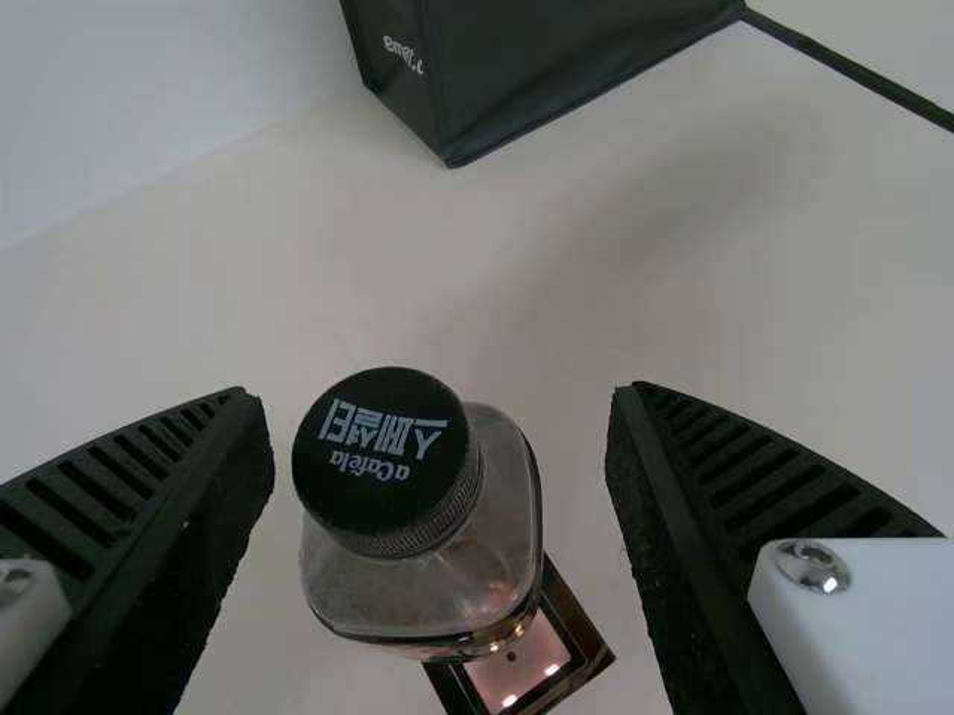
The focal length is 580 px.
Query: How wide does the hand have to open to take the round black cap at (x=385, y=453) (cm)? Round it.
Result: I'd say 4 centimeters.
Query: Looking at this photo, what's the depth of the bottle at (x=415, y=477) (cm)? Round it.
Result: It's roughly 12 centimeters from the lens.
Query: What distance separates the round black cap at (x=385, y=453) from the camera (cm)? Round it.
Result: It's 12 centimeters away.
